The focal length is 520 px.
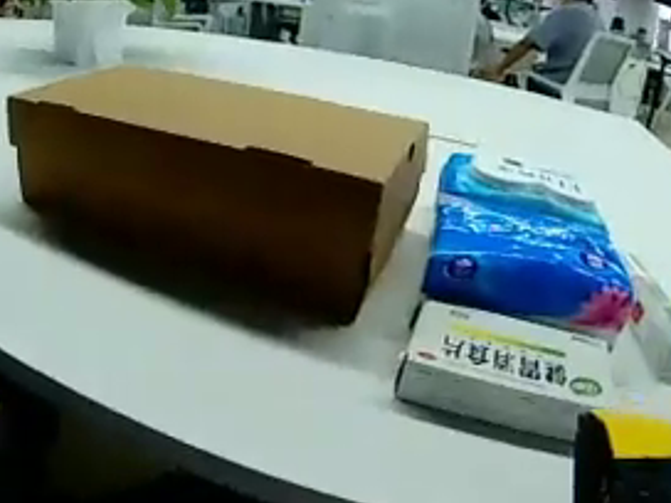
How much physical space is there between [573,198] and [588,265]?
0.338ft

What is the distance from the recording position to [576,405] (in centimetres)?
24.0

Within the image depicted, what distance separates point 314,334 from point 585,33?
2.706m

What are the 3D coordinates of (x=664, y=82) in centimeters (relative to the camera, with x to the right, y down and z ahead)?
(249.9, -113.7, 316.3)

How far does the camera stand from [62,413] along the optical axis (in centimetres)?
23.5

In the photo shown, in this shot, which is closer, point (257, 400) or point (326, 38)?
point (257, 400)

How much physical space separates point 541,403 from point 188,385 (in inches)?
7.04

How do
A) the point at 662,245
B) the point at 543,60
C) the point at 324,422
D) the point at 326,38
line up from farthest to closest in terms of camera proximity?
1. the point at 543,60
2. the point at 326,38
3. the point at 662,245
4. the point at 324,422

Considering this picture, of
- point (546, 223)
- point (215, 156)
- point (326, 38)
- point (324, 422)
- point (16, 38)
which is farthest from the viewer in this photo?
point (326, 38)

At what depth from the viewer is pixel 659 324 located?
0.306m

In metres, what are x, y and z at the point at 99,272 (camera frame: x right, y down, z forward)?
(-0.154, 0.017, 0.319)

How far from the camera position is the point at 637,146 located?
0.891 m

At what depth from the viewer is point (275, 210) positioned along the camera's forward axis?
29.7 cm

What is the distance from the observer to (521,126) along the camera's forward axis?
83.7 cm

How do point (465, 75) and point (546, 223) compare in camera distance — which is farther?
point (465, 75)

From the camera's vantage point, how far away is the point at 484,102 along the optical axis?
979 millimetres

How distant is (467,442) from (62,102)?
0.340 meters

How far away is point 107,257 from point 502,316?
0.259 meters

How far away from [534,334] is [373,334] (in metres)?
0.096

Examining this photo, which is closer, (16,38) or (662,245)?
(662,245)

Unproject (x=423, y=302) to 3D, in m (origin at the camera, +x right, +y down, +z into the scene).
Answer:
(0.052, 0.030, 0.304)

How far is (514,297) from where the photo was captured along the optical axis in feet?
0.966

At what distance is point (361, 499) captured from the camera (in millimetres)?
210
